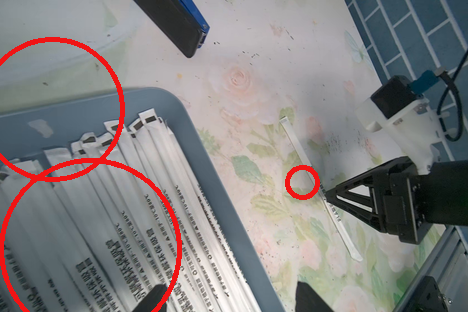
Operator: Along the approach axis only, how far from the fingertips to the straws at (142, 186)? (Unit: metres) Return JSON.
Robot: {"estimate_m": 0.091}
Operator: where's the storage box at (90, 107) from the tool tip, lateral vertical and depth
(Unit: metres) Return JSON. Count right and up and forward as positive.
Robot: {"right_m": -0.111, "up_m": 0.069, "forward_m": 0.095}
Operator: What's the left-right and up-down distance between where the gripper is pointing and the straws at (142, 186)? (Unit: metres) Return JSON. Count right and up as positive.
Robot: {"right_m": -0.082, "up_m": 0.004}
